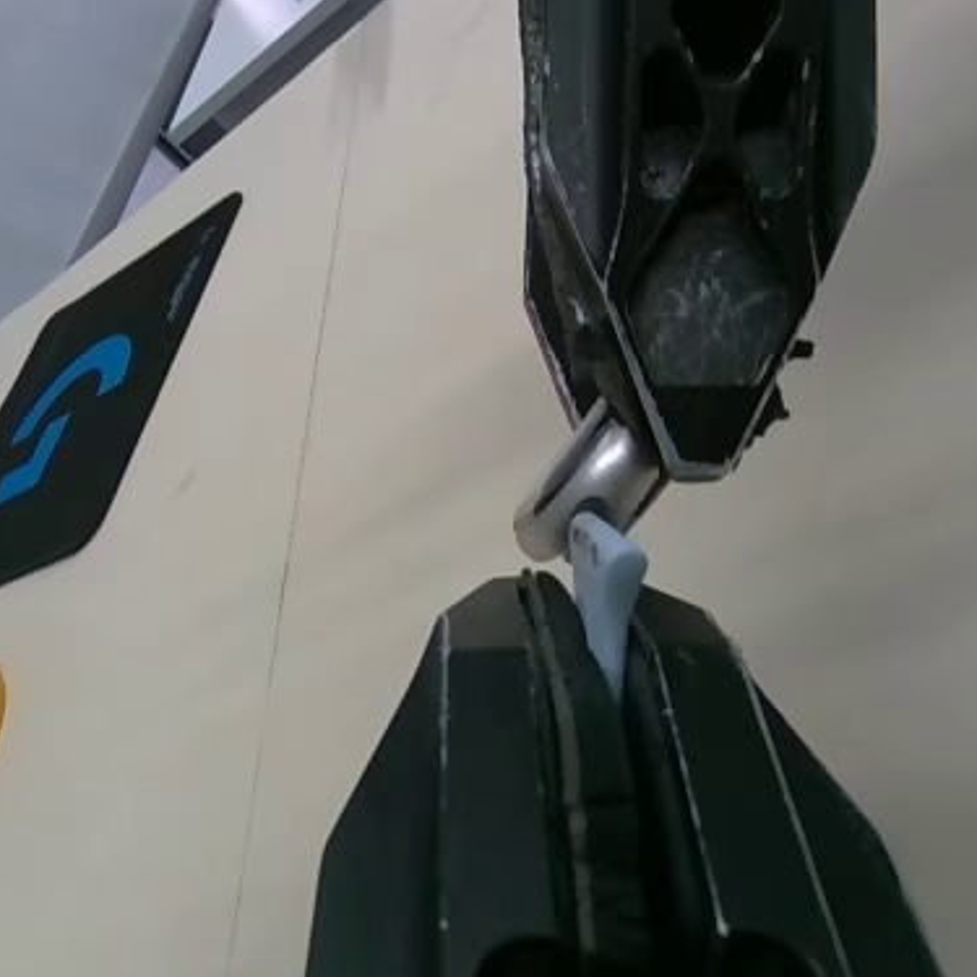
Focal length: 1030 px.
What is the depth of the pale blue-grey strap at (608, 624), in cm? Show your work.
True size ≈ 1.3 cm
Edges: (608, 522), (608, 686)
Size in the image = 686 - 522 = 164 px
Depth = focal length · true size / size in the image = 1030 · 1.3 / 164 = 8.2 cm
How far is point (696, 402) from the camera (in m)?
0.089
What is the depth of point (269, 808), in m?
0.312
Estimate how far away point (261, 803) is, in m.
0.315
